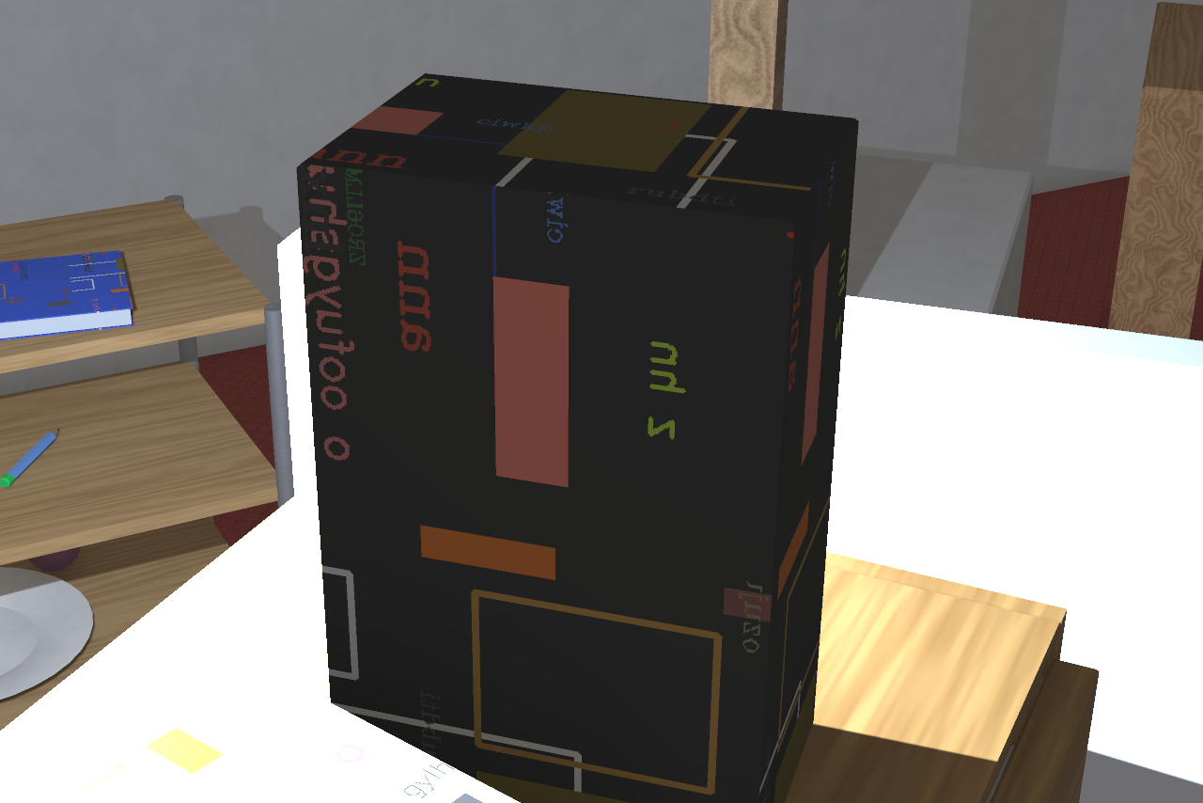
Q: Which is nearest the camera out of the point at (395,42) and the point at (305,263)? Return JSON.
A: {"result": "point at (305,263)"}
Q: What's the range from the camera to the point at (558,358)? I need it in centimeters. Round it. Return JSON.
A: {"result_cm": 35}
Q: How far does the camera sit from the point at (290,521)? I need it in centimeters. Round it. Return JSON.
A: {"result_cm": 52}
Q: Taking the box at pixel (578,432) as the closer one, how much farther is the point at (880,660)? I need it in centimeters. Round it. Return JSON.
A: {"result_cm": 11}
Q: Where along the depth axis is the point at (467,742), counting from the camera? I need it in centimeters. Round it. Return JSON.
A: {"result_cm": 39}
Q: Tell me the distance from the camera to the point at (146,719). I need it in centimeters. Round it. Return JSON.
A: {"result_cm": 44}
